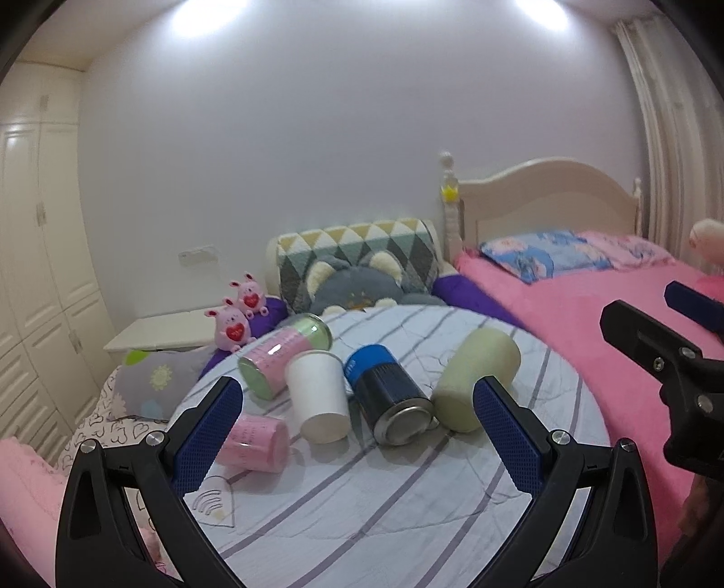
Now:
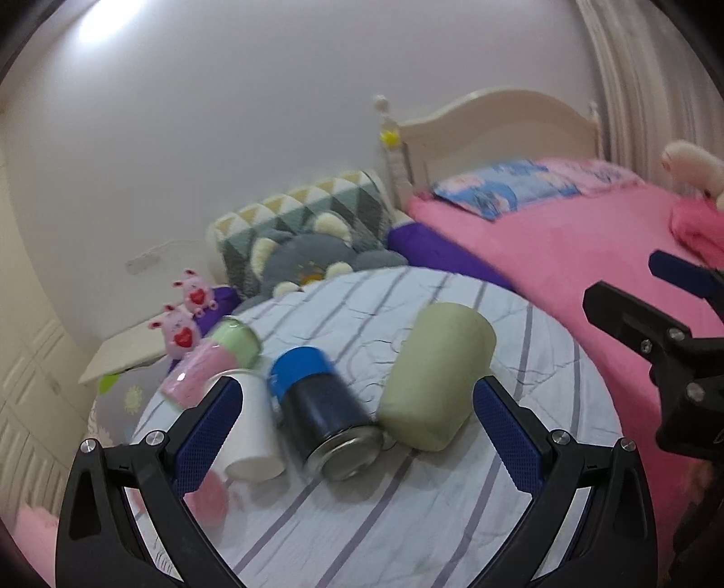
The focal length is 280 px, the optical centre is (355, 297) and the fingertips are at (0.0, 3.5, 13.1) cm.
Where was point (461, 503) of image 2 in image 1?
[484, 472]
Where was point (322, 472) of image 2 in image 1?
[386, 433]
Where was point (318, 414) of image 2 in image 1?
[388, 390]
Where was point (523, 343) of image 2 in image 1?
[540, 371]
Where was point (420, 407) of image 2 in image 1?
[466, 390]
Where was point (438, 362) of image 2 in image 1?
[481, 364]
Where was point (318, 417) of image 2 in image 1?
[388, 392]
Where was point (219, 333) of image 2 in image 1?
[300, 324]
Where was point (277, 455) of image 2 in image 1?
[348, 418]
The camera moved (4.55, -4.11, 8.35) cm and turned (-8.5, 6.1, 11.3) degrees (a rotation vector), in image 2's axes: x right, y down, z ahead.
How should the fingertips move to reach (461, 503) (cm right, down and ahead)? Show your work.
Same point in image 1: (484, 472)
Lens distortion: too large to triangulate
Depth by eye ≈ 14.5 cm
Right of the camera ≈ 7.3 cm
Down from the camera ≈ 14.3 cm
From the fingertips = (right, down, depth) − fingertips = (7.3, 14.3, 14.5) − (0.0, 3.5, 13.1) = (7.3, 10.8, 1.4) cm
Between the fingers? no
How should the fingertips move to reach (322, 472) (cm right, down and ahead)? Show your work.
Same point in image 1: (386, 433)
Lens distortion: too large to triangulate
Depth by eye ≈ 16.5 cm
Right of the camera ≈ -2.3 cm
Down from the camera ≈ 12.1 cm
From the fingertips = (right, down, depth) − fingertips = (-2.3, 12.1, 16.5) − (0.0, 3.5, 13.1) = (-2.3, 8.6, 3.4) cm
Between the fingers? no
